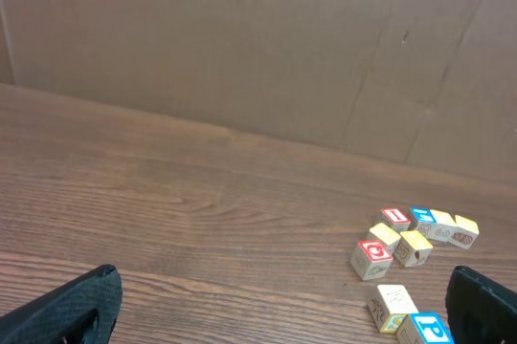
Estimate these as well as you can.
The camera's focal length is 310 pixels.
Answer: to be horizontally centred in the photo, the pale block at 414,249 moves left.
In this shot, the vertical image direction of the wooden block at 390,302 with respect to the pale block at 414,249 is down.
Horizontal side of the fingertips where the wooden block at 390,302 appears: right
